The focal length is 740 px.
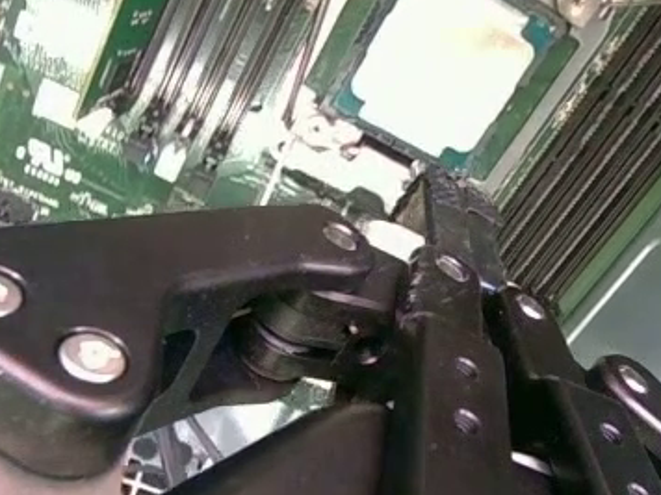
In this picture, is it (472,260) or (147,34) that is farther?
(147,34)

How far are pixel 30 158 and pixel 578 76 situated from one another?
0.566ft

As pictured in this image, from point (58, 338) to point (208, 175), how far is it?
0.506 ft

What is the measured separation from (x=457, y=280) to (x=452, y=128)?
0.106m

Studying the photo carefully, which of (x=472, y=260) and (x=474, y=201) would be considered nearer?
(x=472, y=260)

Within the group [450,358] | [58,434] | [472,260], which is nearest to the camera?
[58,434]

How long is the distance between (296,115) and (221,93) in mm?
23

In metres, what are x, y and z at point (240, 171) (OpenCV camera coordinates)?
(-0.028, -0.024, 0.240)

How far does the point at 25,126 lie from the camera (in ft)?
0.774

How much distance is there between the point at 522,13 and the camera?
205 mm

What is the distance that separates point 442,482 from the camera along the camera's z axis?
0.070 meters

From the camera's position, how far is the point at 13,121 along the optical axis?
0.235 m

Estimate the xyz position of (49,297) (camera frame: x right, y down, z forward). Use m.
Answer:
(-0.028, 0.005, 0.075)

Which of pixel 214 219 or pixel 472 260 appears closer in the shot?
pixel 214 219

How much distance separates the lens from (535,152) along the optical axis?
0.759ft

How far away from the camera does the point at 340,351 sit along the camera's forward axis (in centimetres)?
11.2

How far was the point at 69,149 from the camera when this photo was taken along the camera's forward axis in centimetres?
23.9

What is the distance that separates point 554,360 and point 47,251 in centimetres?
7.6

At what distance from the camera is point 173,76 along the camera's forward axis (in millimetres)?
222

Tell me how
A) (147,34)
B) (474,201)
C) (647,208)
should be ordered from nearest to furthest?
(474,201) < (147,34) < (647,208)

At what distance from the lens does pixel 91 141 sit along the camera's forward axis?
238mm

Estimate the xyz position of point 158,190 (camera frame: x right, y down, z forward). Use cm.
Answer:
(-5.5, -1.9, 24.5)
